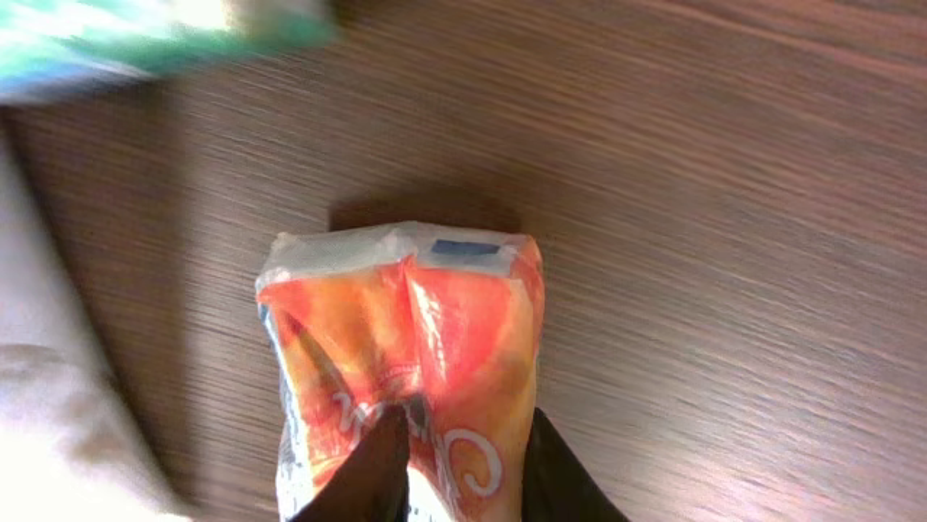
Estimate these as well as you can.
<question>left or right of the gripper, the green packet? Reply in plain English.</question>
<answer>Confirmed: left.</answer>
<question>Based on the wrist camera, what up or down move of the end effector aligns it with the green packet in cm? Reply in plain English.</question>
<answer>Nudge it 7.1 cm up.</answer>
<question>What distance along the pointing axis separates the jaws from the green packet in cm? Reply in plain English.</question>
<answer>The green packet: 0.6 cm.</answer>
